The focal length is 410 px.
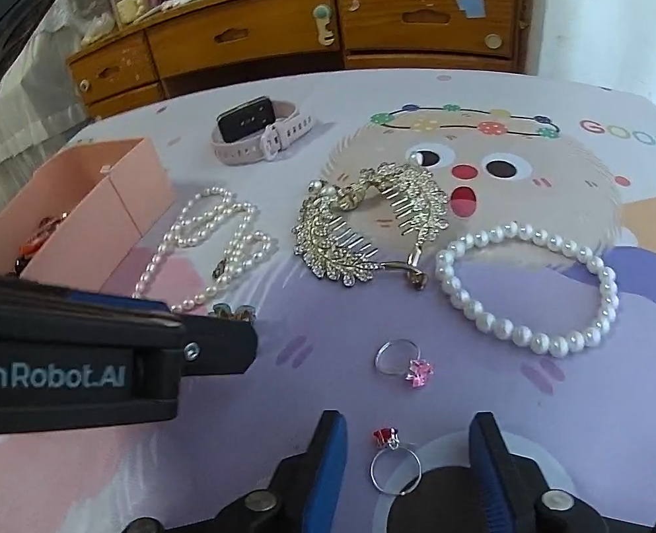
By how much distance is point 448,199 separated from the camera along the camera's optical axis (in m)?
0.202

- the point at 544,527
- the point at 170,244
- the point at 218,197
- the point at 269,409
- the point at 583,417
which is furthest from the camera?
the point at 218,197

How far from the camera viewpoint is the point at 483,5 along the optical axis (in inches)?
23.56

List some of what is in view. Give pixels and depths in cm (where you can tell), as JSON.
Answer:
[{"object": "wooden dresser", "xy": [322, 30], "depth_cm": 73.9}, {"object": "red-stone ring", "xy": [394, 462]}, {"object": "pink-stone ring", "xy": [404, 363]}]

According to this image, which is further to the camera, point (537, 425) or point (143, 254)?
point (143, 254)

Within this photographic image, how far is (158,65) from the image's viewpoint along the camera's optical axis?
896mm

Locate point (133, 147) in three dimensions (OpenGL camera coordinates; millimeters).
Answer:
(-125, 78, -231)

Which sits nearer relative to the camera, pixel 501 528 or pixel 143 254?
pixel 501 528

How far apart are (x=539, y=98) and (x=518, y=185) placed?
0.445 ft

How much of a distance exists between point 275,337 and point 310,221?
0.208ft

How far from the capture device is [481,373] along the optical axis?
0.135 metres

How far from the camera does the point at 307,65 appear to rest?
812 millimetres

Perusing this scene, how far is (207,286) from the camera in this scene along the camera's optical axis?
0.193m

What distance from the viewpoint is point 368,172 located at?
0.674 feet

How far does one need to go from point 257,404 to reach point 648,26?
1.504 feet

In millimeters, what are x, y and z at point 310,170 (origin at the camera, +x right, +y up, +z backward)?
(-12, 58, -244)

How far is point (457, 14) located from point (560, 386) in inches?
29.04

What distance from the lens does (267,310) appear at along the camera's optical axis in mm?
175
